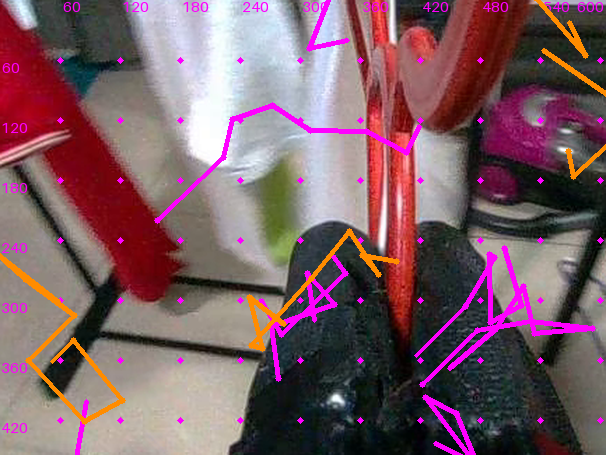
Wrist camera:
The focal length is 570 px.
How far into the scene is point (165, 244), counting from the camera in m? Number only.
0.967
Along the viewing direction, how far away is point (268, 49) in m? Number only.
0.475
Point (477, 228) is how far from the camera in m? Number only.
1.166
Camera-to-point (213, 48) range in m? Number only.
0.473
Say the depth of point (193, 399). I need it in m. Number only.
0.962
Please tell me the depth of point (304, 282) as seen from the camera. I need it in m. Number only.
0.075
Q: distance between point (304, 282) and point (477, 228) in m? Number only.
1.151
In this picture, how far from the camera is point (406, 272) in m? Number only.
0.075
